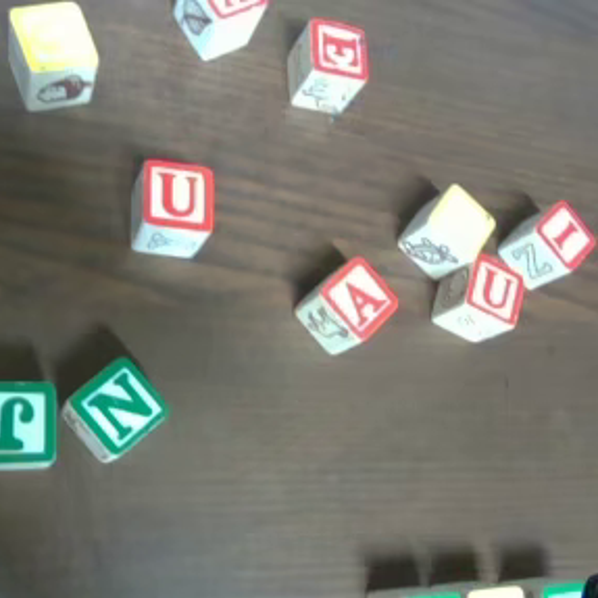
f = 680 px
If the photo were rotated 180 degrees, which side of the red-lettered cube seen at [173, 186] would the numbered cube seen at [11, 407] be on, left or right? Right.
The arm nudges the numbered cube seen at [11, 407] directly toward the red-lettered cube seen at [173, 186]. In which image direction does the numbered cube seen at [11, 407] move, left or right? Right.
